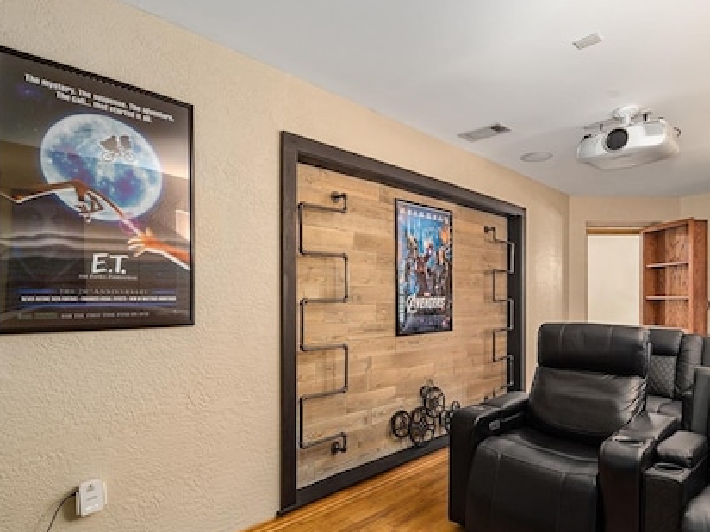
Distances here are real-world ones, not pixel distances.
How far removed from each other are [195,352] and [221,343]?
0.45 ft

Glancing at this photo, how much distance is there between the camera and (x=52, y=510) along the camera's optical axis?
193cm

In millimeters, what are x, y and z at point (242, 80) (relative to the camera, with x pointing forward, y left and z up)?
(2624, 563, 943)

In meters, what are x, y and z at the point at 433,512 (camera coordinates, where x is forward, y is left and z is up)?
(2.69, -0.47, -1.45)

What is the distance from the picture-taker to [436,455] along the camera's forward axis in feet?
12.0

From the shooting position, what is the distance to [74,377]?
79.5 inches

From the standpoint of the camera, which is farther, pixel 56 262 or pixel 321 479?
pixel 321 479

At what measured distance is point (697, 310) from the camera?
4.69 m

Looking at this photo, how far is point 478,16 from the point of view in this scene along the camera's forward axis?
218 centimetres

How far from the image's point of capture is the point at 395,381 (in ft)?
11.6

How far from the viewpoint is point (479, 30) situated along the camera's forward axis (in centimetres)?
229

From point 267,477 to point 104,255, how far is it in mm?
1418

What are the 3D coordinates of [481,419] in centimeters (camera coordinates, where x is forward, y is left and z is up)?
(242, -67, -81)

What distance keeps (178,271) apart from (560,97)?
2.44 metres

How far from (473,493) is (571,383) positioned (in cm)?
86

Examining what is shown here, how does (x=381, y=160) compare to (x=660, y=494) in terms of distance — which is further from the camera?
(x=381, y=160)

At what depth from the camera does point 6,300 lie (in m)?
1.87

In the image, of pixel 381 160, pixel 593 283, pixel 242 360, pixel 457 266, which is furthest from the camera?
pixel 593 283

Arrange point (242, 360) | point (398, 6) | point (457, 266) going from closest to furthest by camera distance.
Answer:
point (398, 6) → point (242, 360) → point (457, 266)

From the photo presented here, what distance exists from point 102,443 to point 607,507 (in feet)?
6.97

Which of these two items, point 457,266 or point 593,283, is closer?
point 457,266

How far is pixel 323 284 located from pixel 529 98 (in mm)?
1747

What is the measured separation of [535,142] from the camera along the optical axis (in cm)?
382
